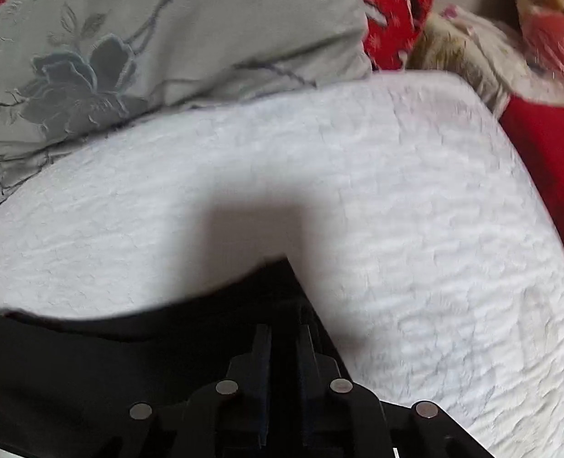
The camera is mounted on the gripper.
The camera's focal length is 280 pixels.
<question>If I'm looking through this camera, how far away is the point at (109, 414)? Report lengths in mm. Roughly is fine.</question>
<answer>120 mm</answer>
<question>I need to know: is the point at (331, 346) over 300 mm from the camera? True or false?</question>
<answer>False</answer>
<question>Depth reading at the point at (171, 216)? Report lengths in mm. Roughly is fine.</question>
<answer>189 mm</answer>
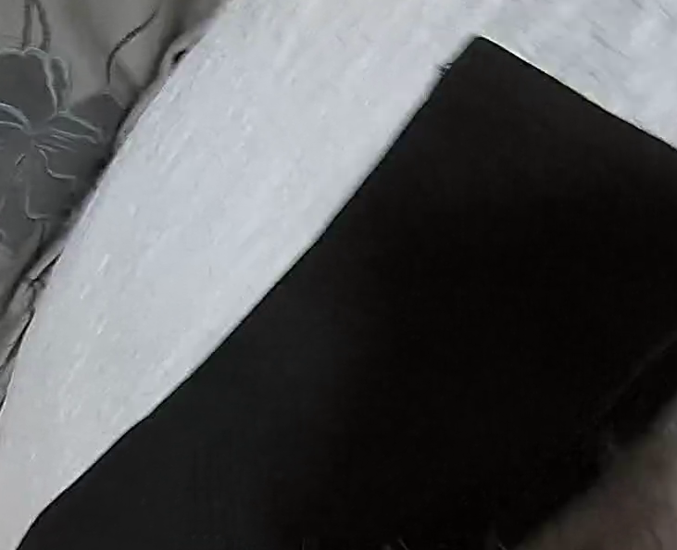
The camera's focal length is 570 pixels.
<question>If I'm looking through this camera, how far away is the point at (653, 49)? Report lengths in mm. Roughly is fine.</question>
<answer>130 mm</answer>
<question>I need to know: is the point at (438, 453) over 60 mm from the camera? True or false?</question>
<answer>True</answer>
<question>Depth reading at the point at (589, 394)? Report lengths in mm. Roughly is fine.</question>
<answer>118 mm</answer>
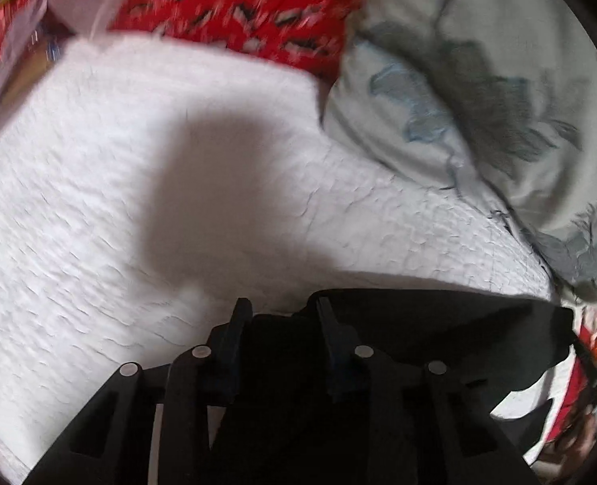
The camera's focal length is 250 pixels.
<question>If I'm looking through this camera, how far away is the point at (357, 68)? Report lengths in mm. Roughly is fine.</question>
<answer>149 mm</answer>
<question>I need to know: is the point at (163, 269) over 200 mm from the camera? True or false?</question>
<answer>False</answer>
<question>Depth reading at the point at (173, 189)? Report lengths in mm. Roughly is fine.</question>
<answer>132 mm</answer>
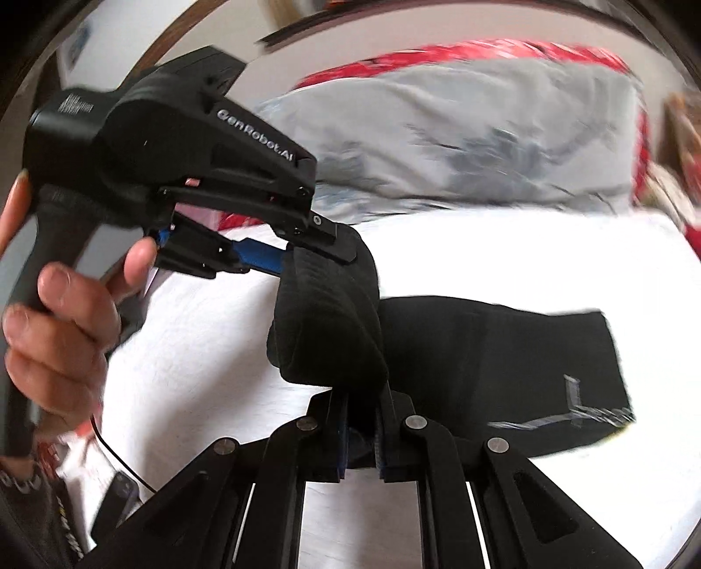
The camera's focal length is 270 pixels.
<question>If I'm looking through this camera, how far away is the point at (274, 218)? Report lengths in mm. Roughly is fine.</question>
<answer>137 mm</answer>
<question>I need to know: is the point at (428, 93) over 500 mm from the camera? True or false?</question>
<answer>False</answer>
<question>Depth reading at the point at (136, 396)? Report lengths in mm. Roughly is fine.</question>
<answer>293 mm</answer>
